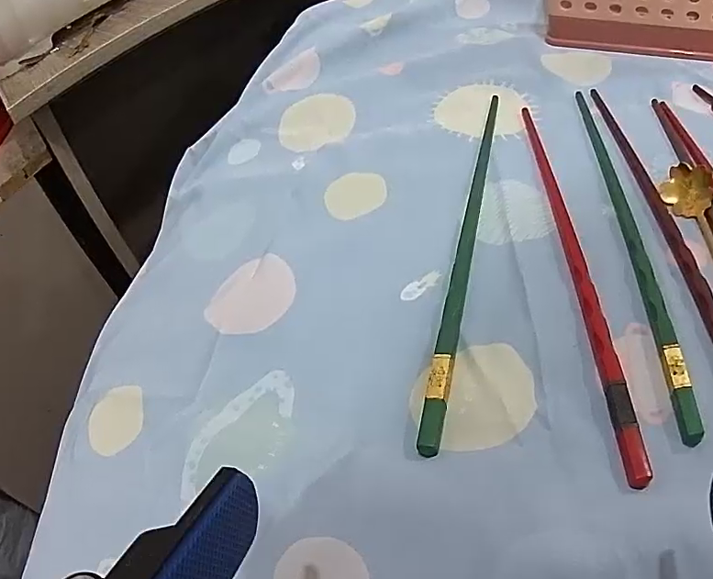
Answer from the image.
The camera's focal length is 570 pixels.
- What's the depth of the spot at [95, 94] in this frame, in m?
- 0.735 metres.
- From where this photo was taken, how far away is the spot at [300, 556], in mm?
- 172 millimetres.
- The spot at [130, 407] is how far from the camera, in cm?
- 23.6 centimetres.
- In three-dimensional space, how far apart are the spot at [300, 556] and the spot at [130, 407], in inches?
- 4.3 inches.
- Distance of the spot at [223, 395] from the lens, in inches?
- 9.0 inches.
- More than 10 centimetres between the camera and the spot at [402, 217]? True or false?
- True.
